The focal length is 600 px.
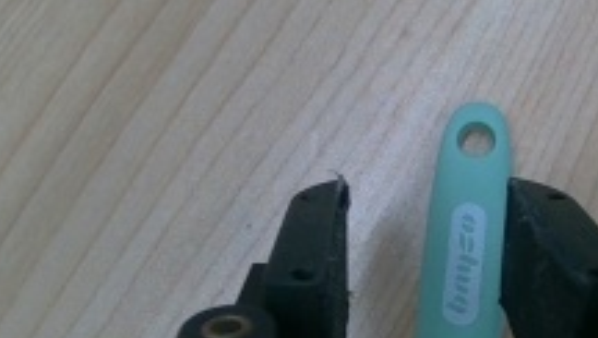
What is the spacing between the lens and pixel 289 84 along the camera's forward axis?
14.5 cm

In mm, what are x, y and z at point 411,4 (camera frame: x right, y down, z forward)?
(27, -39, 141)

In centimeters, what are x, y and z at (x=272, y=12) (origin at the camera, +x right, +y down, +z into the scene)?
(-0.6, -3.8, 14.9)

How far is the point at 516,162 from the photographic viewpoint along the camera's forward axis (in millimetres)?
129

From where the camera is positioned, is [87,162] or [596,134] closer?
[596,134]

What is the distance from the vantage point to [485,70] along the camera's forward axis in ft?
0.441

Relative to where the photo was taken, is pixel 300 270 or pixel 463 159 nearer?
pixel 300 270

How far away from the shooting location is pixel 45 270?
150mm

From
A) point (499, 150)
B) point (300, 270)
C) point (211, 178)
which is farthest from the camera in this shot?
point (211, 178)

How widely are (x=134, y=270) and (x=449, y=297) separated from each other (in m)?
0.074

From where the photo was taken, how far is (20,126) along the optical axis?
15.9 cm

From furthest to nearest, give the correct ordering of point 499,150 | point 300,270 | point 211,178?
point 211,178
point 499,150
point 300,270

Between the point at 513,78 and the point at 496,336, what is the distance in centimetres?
5.7

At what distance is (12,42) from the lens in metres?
0.163

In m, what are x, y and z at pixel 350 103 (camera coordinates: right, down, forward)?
(0.012, -0.015, 0.140)

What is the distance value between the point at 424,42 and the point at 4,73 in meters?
0.106

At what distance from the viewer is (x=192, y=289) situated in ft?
0.463

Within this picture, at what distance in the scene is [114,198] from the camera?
149 mm

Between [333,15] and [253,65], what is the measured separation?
2.3cm

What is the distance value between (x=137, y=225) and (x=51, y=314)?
0.096 feet

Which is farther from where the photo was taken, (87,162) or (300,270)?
(87,162)

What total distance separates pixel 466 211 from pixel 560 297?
0.157 feet

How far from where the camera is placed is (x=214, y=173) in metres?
0.145
